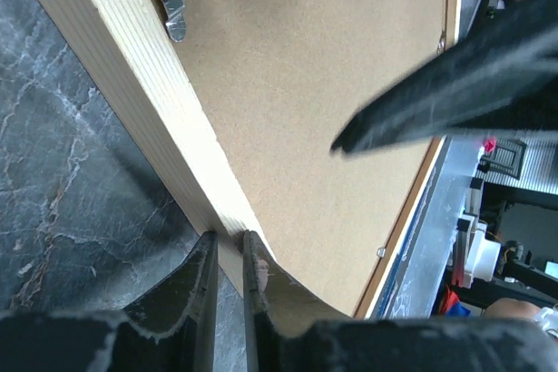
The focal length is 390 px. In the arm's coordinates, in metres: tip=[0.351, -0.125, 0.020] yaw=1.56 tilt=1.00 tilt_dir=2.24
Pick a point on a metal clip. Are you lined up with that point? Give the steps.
Metal clip: at (172, 4)
Going straight down, the gripper lands at: (207, 232)
Offset right in the image ~ -0.024 m
Offset up in the image ~ 0.080 m
Image right, in the arm's axes = (cos(yaw), sin(yaw)) = (cos(1.56), sin(1.56)) = (0.011, 1.000)
Image up, in the arm's axes = (-sin(yaw), cos(yaw)) = (-1.000, 0.011)
Move = offset right * image right + offset up * image up = -0.024 * (0.011, 1.000) + 0.080 * (-1.000, 0.011) = (-0.080, -0.023) m
New position = tip + move = (0.351, -0.125) + (-0.080, -0.023) = (0.271, -0.148) m
Distance to move = sqrt((-0.080)**2 + (-0.023)**2) = 0.083 m
Lined up (within 0.02 m)? 0.083 >= 0.02, so no
